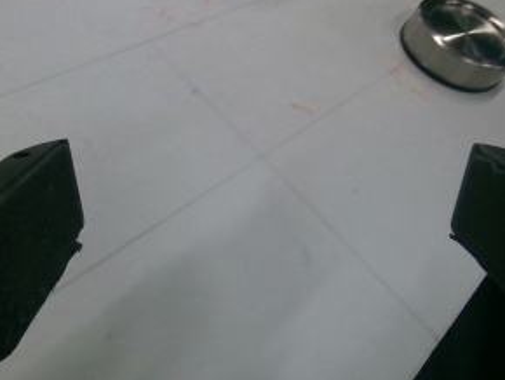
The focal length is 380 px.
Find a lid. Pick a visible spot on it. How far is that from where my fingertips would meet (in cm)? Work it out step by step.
Where the fingertips would meet: pixel (260, 173), depth ≈ 10.8 cm
Lid: pixel (460, 40), depth ≈ 23.5 cm
Ahead = object depth − fingertip depth = 23.5 − 10.8 = 12.7 cm
Right of the fingertips ≈ 13.1 cm
Down from the fingertips ≈ -8.9 cm
Straight-line distance = √(ahead² + right² + down²) = √(12.7² + 13.1² + (-8.9)²) = 20.3 cm
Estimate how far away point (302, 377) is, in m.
0.132
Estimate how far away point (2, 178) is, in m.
0.068
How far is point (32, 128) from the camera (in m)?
0.163
